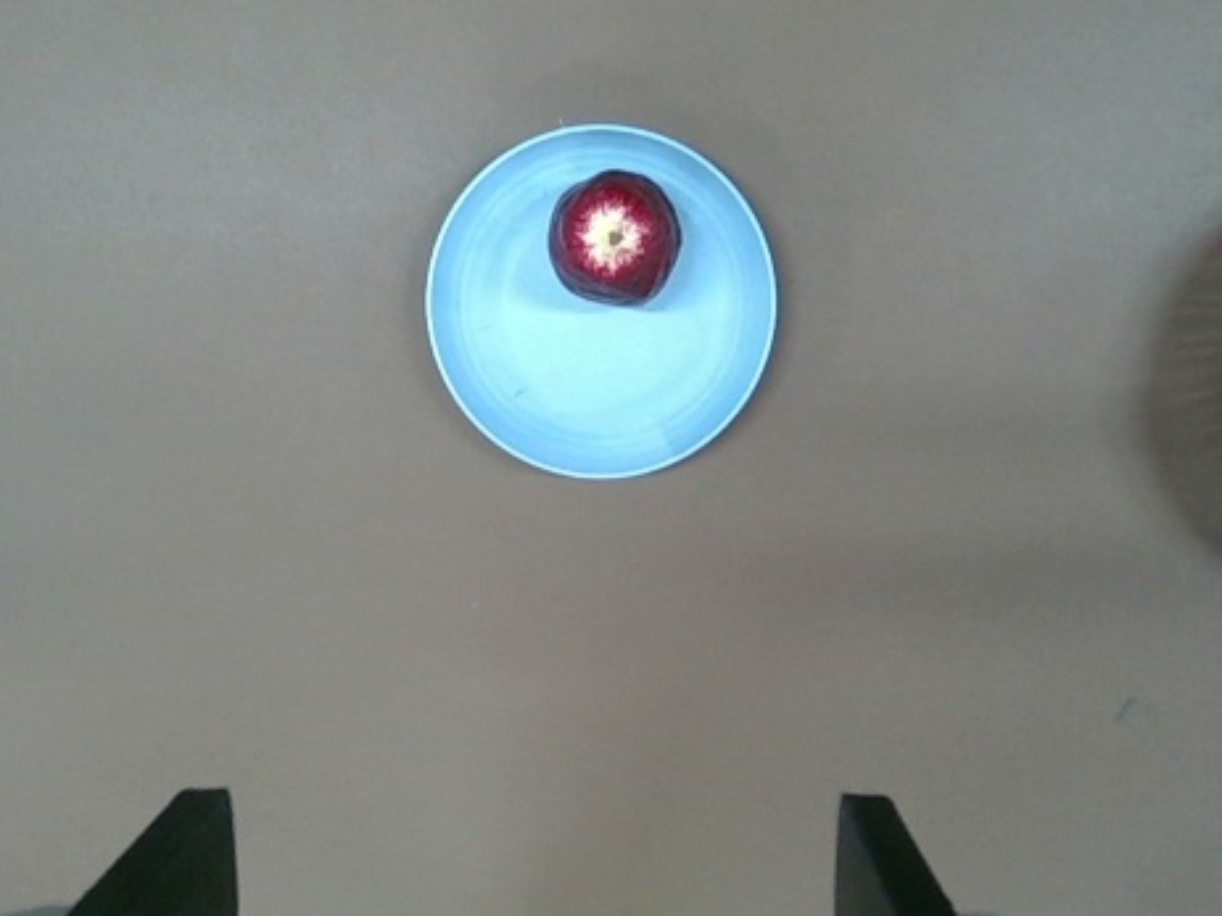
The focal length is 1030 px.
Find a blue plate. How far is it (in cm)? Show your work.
Position in the image: (587, 389)
Edges: (600, 125), (600, 476)
Span in pixels = 476 − 125 = 351 px
Real span ≈ 19.9 cm
Distance = focal length × real span ÷ span in pixels = 1030 × 19.9 ÷ 351 = 58.4 cm
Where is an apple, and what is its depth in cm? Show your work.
Position in the image: (611, 225)
Edges: (614, 170), (614, 302)
Span in pixels = 302 − 170 = 132 px
Real span ≈ 6.7 cm
Distance = focal length × real span ÷ span in pixels = 1030 × 6.7 ÷ 132 = 52.3 cm
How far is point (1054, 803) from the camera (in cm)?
65.5
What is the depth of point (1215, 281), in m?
0.59
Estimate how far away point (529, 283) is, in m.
0.60
